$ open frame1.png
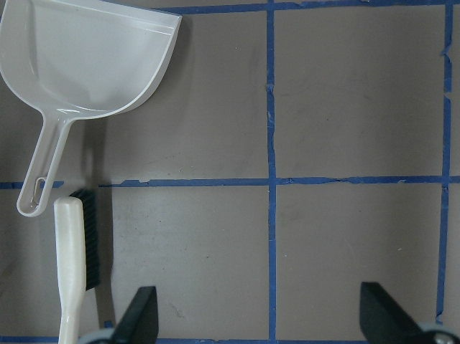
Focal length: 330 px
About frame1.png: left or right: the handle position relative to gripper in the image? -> left
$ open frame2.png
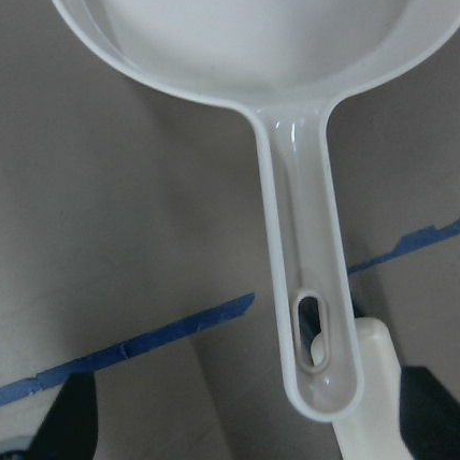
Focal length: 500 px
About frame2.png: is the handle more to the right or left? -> right
